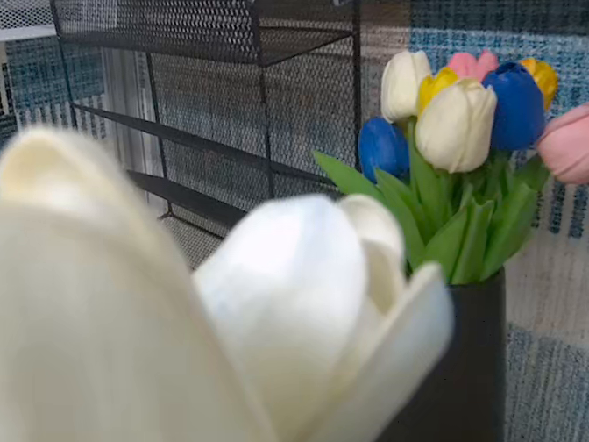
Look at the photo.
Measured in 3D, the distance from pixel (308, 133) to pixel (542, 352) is 277 mm.
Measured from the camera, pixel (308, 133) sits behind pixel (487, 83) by 298 mm.
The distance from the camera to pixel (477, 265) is 379 mm.
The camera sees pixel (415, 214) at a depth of 376 mm.
